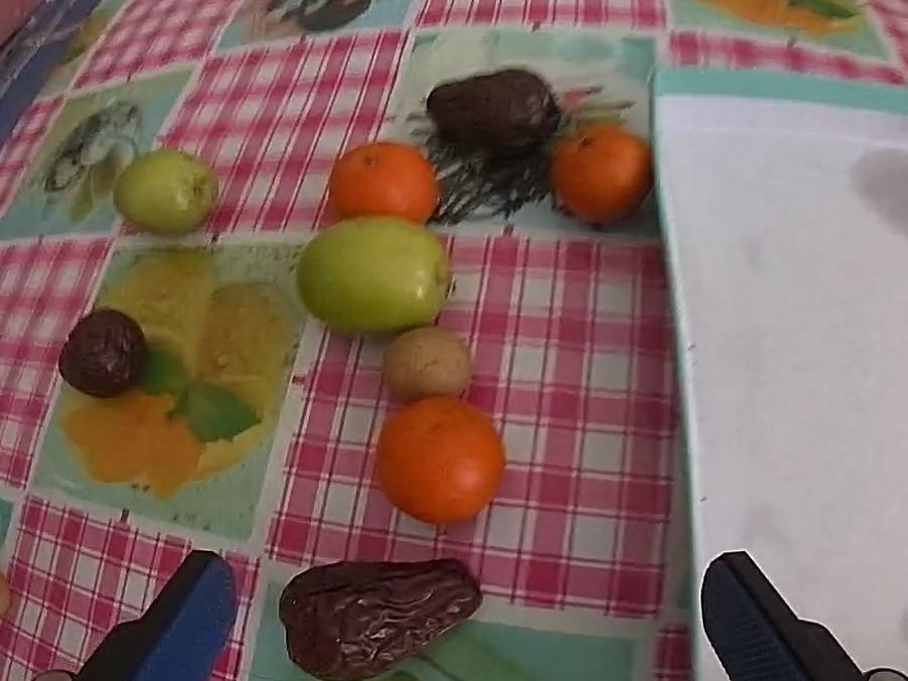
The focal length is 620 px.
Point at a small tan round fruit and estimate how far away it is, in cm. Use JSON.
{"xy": [425, 362], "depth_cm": 17.5}
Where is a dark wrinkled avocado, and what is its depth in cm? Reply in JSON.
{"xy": [106, 348], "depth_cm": 19.5}
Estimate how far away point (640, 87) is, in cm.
23.3
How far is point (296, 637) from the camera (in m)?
0.148
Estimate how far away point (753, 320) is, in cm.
18.5
